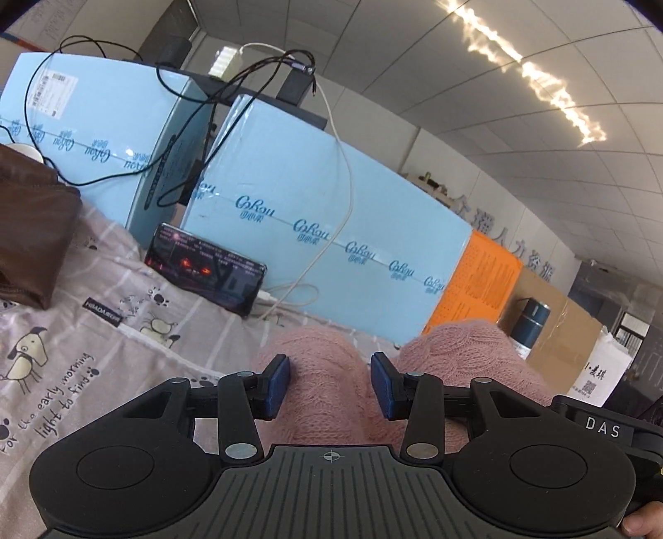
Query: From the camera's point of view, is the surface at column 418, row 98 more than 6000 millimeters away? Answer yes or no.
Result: No.
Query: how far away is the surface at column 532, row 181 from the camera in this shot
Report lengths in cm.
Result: Around 343.6 centimeters.
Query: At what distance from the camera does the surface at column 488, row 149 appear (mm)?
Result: Around 3364 millimeters.
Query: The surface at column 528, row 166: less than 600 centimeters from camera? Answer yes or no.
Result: Yes.
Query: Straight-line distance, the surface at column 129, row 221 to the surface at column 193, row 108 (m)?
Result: Around 0.185 meters.
